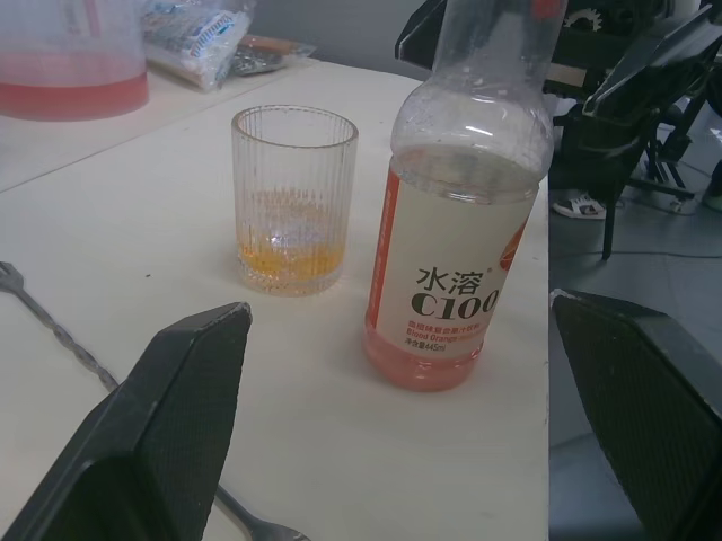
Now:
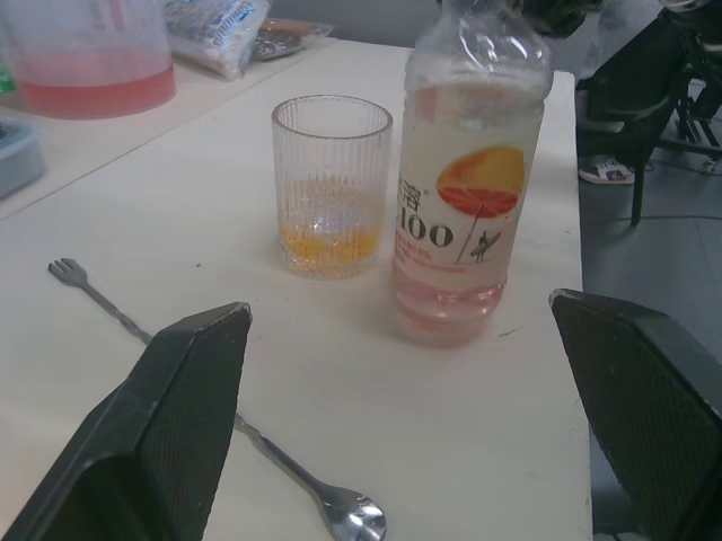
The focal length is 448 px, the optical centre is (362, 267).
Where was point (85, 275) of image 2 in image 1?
[21, 281]
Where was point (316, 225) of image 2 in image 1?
[274, 239]
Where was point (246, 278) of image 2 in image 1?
[198, 291]
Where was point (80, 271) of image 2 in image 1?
[17, 276]
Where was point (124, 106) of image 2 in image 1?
[90, 110]
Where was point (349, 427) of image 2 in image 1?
[292, 456]
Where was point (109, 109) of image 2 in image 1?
[74, 112]
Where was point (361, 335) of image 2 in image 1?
[315, 356]
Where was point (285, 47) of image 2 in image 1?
[266, 64]
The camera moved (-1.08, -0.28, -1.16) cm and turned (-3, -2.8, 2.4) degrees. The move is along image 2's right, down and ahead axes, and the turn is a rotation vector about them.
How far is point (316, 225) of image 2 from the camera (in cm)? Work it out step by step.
In image 1: (274, 239)
Lens distortion: small
Without the rotation = (274, 239) rotated by (3, 2.8, -2.4) degrees = (295, 219)
Shift in x = 295 - 316 = -21 px
Pixels from centre = 295 - 362 = -67 px
Depth = (focal length * move right - pixels from centre * move ahead) / shift = (448 * (-1.08) - (-67) * (-1.16)) / (-21) = (-483.84 - 77.72) / (-21) = -561.56 / (-21) = 26.7 cm
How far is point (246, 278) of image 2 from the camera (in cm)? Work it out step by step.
In image 1: (198, 291)
Lens distortion: small
Without the rotation = (198, 291) rotated by (3, 2.8, -2.4) degrees = (223, 274)
Shift in x = 223 - 246 = -23 px
Pixels from centre = 223 - 362 = -139 px
Depth = (focal length * move right - pixels from centre * move ahead) / shift = (448 * (-1.08) - (-139) * (-1.16)) / (-23) = (-483.84 - 161.24) / (-23) = -645.08 / (-23) = 28.0 cm
